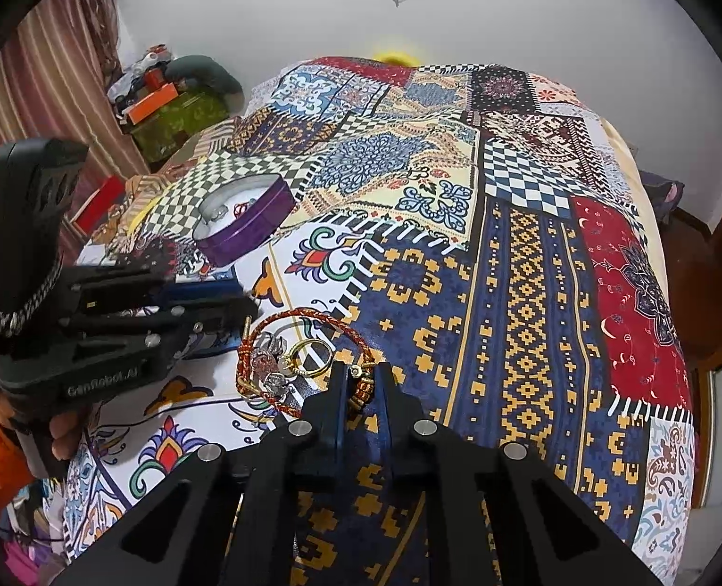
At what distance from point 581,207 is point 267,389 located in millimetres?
286

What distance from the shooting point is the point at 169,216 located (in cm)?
32.4

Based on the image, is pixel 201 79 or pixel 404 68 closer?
pixel 404 68

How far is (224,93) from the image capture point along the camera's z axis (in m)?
1.267

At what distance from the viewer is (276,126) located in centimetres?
44.2

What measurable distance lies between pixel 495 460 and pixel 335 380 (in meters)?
0.063

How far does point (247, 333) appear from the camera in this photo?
14.6 centimetres

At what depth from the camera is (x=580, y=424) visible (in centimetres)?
9.7

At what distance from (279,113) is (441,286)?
1.556 feet

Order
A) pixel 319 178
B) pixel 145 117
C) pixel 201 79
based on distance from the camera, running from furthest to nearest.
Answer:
pixel 201 79 > pixel 145 117 > pixel 319 178

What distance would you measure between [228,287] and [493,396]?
0.158 meters

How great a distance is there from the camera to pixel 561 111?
0.369 m

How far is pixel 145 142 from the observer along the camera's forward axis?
118.0 centimetres

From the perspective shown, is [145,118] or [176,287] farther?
[145,118]

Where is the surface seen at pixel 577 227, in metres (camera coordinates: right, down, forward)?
(0.182, -0.056, 0.190)

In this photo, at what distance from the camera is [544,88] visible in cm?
40.4

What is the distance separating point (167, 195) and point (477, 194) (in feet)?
1.323

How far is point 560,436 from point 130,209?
3.499 feet

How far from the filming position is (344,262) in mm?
174

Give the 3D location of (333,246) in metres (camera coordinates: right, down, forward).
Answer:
(-0.018, -0.030, 0.184)

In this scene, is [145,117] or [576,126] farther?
[145,117]

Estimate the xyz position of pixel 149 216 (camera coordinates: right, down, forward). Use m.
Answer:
(-0.310, -0.115, 0.336)

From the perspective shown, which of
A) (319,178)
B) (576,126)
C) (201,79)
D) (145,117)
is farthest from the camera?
(201,79)
